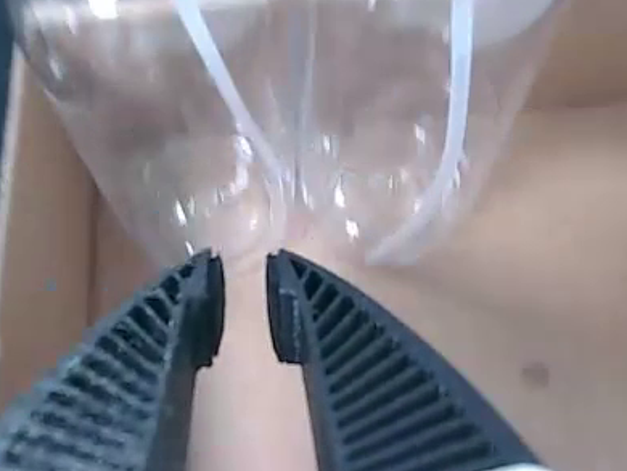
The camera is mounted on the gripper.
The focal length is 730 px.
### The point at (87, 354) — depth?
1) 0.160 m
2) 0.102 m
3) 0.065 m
2) 0.102 m

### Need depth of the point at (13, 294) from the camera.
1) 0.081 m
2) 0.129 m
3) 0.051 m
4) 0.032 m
2) 0.129 m

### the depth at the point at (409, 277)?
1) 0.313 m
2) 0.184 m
2) 0.184 m

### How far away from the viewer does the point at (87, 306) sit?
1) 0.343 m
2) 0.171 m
2) 0.171 m

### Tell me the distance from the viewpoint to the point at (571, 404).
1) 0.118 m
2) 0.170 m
2) 0.170 m

